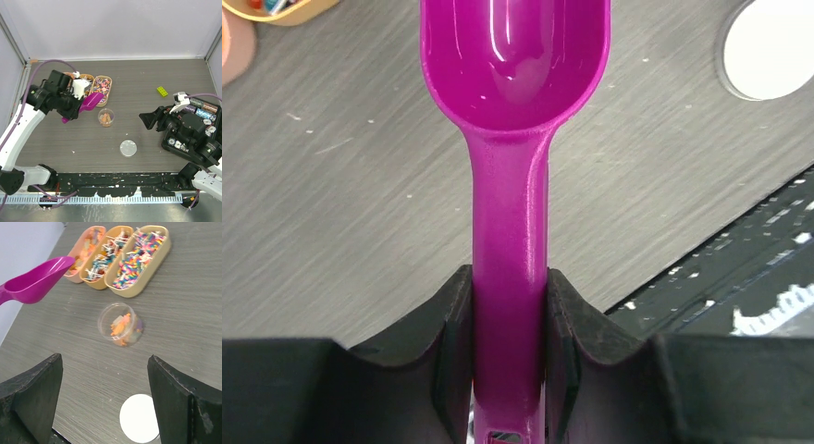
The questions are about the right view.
How far is the spot at pixel <511, 312> from the round white lid @ <774, 45> (cm)? Format: JSON

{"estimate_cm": 34.2}

How far is the spot at pixel <548, 136> from the spot at pixel <547, 291> (cm)? Format: JSON

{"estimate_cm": 4.4}

How far is the magenta scoop @ <515, 56> from the spot at pixel <449, 289> (cm)? Format: JSON

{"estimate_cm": 8.0}

How far is the spot at pixel <282, 293> from the spot at pixel <288, 235> (cm)? Format: JSON

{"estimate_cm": 6.6}

Which of the round white lid @ <774, 45> or the magenta scoop @ <515, 56> is the shorter distance from the camera? Format: JSON

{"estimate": "magenta scoop"}

Is the spot at pixel <288, 235> further away from the camera than the spot at pixel <548, 136>? Format: JSON

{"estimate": true}

the depth at the spot at pixel <449, 289> (cm)? Format: JSON

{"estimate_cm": 11.4}

Order the spot at pixel <511, 312> and the spot at pixel <282, 293> by distance to the camera: which is closest? Format: JSON

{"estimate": "spot at pixel <511, 312>"}

